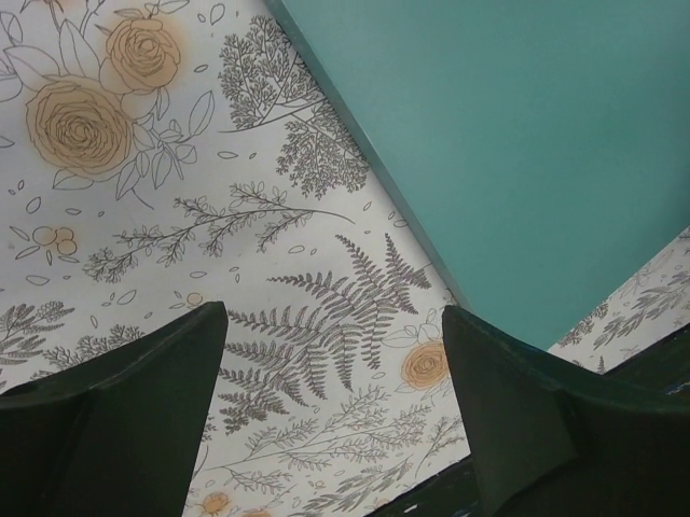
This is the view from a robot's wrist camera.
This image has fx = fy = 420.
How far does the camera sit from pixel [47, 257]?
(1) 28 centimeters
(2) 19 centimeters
2
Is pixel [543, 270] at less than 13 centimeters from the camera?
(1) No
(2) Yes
1
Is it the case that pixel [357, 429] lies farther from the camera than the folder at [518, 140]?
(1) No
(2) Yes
2
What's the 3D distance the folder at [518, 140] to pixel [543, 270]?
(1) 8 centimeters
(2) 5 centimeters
1
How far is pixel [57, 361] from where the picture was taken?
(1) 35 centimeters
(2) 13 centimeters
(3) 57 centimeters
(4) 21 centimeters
4
